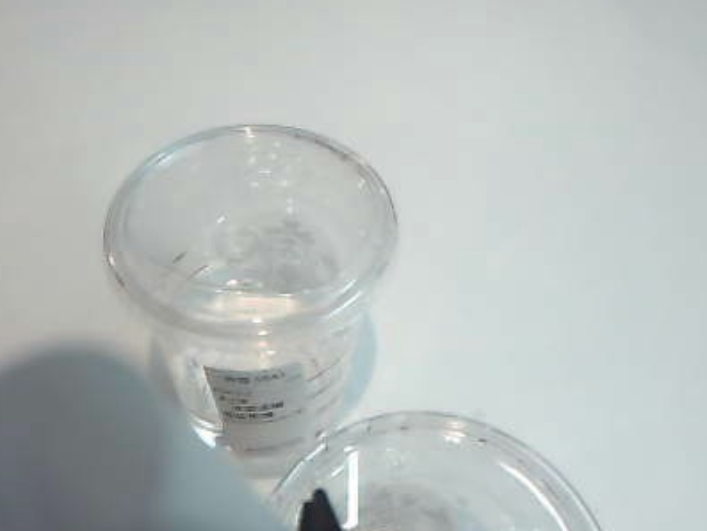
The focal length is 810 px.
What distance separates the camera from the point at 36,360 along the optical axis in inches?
14.59

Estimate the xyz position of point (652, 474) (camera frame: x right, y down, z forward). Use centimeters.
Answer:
(12.4, 8.7, 34.6)

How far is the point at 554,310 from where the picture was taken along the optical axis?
0.400m

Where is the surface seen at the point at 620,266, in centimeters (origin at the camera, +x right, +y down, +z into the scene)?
(13.8, 0.0, 41.9)

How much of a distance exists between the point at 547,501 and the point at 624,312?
0.204 m

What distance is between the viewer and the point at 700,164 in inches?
18.59

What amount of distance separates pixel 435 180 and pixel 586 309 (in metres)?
0.111

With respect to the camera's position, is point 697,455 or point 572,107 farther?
point 572,107

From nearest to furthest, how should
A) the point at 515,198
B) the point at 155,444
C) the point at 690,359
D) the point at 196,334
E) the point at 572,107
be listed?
1. the point at 196,334
2. the point at 155,444
3. the point at 690,359
4. the point at 515,198
5. the point at 572,107

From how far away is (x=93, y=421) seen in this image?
35.2cm

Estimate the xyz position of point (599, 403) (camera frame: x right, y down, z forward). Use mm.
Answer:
(109, 61, 367)

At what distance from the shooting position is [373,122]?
1.596ft

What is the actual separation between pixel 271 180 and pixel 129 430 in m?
0.141

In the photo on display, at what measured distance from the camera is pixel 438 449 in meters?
0.231

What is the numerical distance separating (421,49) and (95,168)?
229 mm

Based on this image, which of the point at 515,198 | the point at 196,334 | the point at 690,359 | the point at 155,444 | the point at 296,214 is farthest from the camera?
the point at 515,198

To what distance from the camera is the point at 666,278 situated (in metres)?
0.415

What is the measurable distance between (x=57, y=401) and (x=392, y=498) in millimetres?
192

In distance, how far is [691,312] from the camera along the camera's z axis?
402 millimetres

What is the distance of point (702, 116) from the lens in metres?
0.502

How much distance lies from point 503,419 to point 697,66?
314 millimetres

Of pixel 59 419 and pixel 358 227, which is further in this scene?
pixel 59 419

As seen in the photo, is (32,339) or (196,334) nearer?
(196,334)
